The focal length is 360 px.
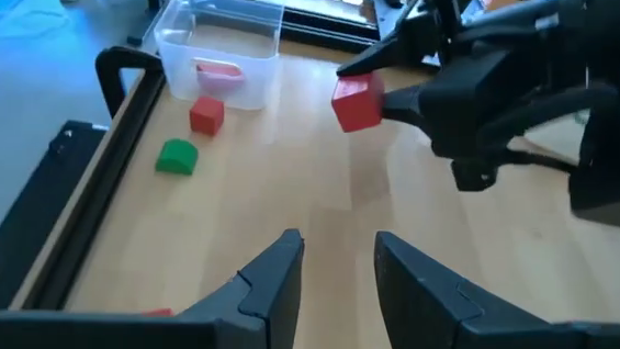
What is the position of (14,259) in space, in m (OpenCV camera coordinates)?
(-0.515, 0.148, 0.602)

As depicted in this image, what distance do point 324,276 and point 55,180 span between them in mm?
663

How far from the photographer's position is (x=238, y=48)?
536mm

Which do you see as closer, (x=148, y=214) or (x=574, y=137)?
(x=148, y=214)

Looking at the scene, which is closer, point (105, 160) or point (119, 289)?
point (119, 289)

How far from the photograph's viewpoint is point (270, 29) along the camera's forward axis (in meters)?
0.558

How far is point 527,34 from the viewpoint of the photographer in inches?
7.78

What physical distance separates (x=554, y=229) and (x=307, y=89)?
14.50 inches

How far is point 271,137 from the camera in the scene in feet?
1.438

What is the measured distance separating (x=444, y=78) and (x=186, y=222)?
0.854 feet

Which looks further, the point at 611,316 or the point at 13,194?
the point at 13,194

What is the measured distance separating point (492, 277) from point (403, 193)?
129 millimetres

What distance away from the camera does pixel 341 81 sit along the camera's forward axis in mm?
279

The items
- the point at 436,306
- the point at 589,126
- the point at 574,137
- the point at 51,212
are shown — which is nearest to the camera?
the point at 436,306

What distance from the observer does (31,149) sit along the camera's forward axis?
1322 mm

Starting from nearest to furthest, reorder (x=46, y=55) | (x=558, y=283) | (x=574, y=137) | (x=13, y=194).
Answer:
(x=558, y=283) < (x=574, y=137) < (x=13, y=194) < (x=46, y=55)

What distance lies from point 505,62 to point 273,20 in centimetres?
42.8

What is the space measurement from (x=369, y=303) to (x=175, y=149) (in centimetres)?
24.8

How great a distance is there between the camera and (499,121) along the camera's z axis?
191mm

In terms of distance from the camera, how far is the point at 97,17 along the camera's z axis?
1.970 m

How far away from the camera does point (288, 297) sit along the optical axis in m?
0.076

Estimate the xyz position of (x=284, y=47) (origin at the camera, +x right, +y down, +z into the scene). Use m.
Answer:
(-0.041, -0.202, 0.574)

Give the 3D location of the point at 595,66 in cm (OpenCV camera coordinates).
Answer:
(15.1, -5.7, 18.9)
